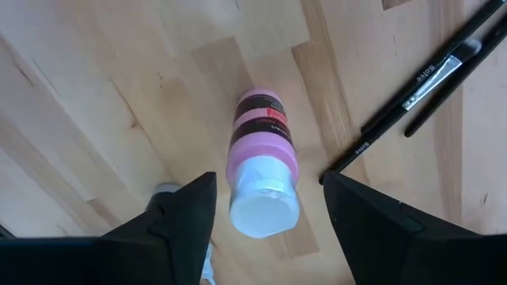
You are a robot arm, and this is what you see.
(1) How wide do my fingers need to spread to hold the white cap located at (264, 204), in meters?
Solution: Approximately 0.023 m.
